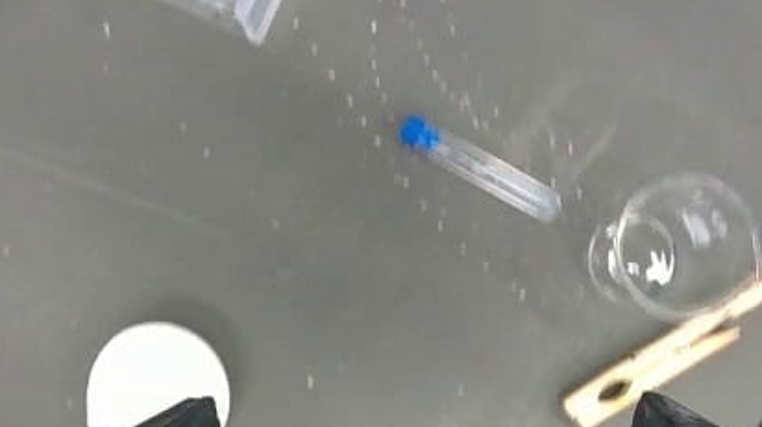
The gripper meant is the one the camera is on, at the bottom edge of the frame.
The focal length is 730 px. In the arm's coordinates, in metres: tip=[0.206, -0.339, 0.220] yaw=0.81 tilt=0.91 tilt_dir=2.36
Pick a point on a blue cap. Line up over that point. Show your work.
Blue cap: pixel (418, 135)
Going straight down, the gripper lands at: (418, 377)
Gap right in the picture ~ 0.001 m
Gap up in the picture ~ 0.115 m
Picture right, in the arm's axes = (cos(yaw), sin(yaw)) = (cos(0.81), sin(0.81)) = (0.689, 0.724)
Picture up, in the arm's axes = (-sin(yaw), cos(yaw)) = (-0.724, 0.689)
Move = gap right * picture right + gap up * picture up = 0.001 * (0.689, 0.724) + 0.115 * (-0.724, 0.689) = (-0.083, 0.080) m
Goal = tip + move = (0.206, -0.339) + (-0.083, 0.080) = (0.123, -0.259) m
Length of the move = sqrt((-0.083)**2 + 0.080**2) = 0.115 m
Lined up to begin with (within 0.02 m)? 0.115 >= 0.02, so no
